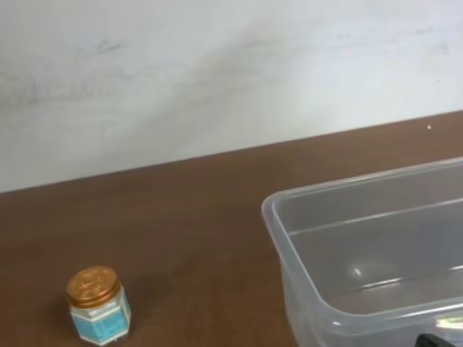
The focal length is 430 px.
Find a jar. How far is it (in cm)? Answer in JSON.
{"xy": [100, 312], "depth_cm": 31.5}
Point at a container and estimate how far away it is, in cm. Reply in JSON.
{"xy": [439, 248], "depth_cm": 33.8}
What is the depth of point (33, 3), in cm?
50.8
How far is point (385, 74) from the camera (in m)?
0.60
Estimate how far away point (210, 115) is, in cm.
59.9
